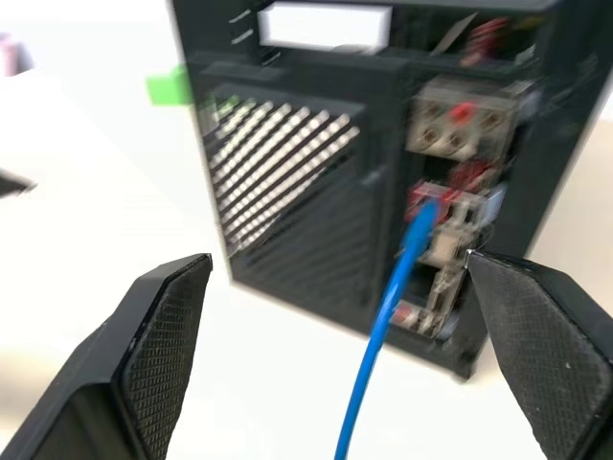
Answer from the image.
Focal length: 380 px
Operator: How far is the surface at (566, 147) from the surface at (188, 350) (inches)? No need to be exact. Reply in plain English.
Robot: Straight-line distance, the surface at (566, 147) to the surface at (188, 350): 6 in.
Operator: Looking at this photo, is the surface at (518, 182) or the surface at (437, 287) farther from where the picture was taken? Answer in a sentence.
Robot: Between the surface at (437, 287) and the surface at (518, 182), the one that lies farther from the camera is the surface at (437, 287).
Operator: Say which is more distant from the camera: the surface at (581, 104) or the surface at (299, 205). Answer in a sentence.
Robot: Looking at the surface at (581, 104) and the surface at (299, 205), the one further back is the surface at (299, 205).
